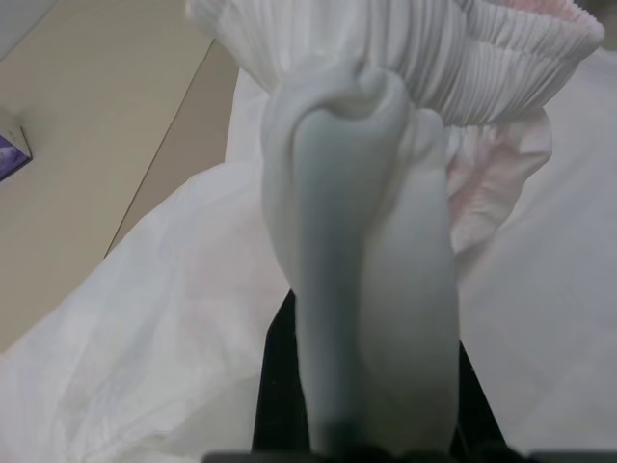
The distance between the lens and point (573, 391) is 147 mm.
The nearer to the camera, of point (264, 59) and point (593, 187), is point (264, 59).
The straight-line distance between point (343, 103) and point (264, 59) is 20 mm.
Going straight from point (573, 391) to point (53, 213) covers 353 mm.
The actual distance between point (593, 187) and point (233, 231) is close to 187 mm.
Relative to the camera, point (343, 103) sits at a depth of 54 mm.
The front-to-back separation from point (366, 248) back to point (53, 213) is 243 mm.
